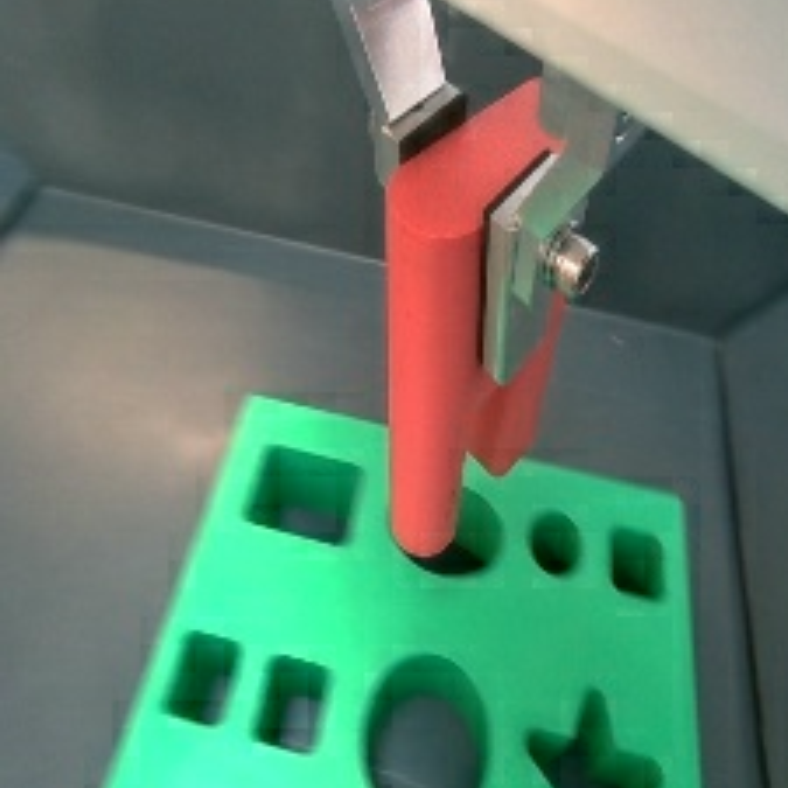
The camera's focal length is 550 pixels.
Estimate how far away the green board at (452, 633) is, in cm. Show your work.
Physical span ≈ 23.5 cm
Opposite edges: (162, 633), (688, 633)
Apparent span = 688 - 162 = 526 px
Distance = focal length · physical span / apparent span = 550 · 23.5 / 526 = 24.6 cm
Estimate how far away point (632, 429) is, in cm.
36.0
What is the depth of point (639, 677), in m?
0.239
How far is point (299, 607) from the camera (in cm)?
24.5
